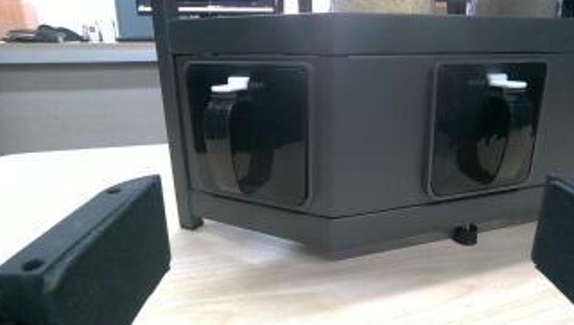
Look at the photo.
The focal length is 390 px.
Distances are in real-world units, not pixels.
Compute the norm of the vector from the point at x=86, y=2 to the point at x=495, y=38. Tell me briefly. About 143.0 in.
Give me the depth of the point at x=289, y=185. Tell me briefly. Somewhere near 8.0 in.
which is nearer, the point at x=144, y=69 or the point at x=250, y=42
Tell me briefly. Should be the point at x=250, y=42.
Is it more than 20 in from the camera to the point at x=241, y=67? (yes/no) no
Give an estimate of the distance between the point at x=144, y=69 and the point at x=191, y=202. Tell me briefly. Straight line: 54.6 in.
From where the camera stands, is the point at x=495, y=38 or the point at x=86, y=2 closer? Tell me briefly. The point at x=495, y=38 is closest.
Please report the distance between the lens and the point at x=191, y=202. Tell me briefly. That's 9.7 in.
